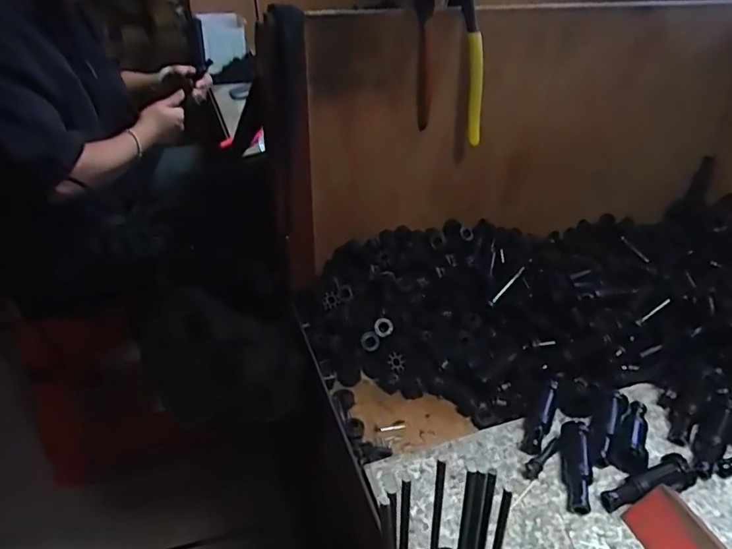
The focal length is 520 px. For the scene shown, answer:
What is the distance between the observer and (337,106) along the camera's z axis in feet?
1.63

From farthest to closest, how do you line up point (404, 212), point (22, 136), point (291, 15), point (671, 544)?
1. point (22, 136)
2. point (404, 212)
3. point (291, 15)
4. point (671, 544)

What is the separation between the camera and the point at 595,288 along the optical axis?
1.700 ft

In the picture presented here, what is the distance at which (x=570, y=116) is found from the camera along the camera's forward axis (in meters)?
0.62

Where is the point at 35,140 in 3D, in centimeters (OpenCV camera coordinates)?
(-53.3, -21.6, 84.5)

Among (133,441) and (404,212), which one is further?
(133,441)

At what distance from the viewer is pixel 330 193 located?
0.57 m

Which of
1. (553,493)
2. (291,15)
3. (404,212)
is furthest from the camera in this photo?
(404,212)

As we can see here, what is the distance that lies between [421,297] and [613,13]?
376mm

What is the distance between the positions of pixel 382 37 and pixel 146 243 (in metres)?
0.66

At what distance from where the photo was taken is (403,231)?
600 mm

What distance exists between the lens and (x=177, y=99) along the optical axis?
118.7cm

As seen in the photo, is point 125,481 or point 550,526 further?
point 125,481

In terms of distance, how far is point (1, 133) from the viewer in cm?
81.4

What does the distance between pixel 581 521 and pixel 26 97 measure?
3.221 feet

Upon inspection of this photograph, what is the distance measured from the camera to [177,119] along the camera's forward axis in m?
1.10

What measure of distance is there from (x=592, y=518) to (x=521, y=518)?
0.05m

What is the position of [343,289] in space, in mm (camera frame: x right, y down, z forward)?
(-24, 16, 554)

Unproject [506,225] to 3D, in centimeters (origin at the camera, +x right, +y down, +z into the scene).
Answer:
(17.7, -6.2, 66.3)

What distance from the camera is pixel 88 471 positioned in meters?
1.30

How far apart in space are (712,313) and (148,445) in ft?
4.09

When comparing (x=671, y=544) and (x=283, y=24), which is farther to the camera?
(x=283, y=24)

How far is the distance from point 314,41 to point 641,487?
0.43 metres
